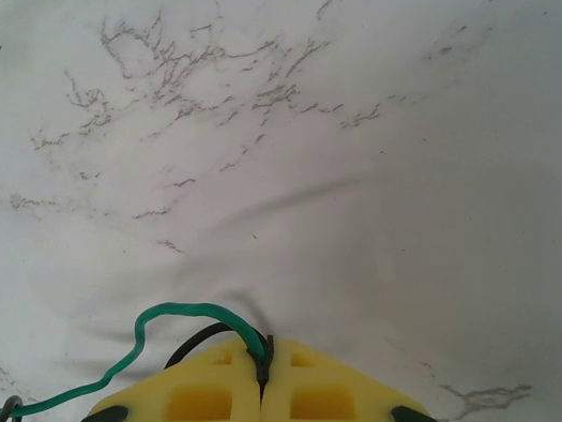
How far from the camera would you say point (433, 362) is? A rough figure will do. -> roughly 104 mm
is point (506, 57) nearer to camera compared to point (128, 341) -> yes
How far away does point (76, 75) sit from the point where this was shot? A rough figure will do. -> roughly 160 mm
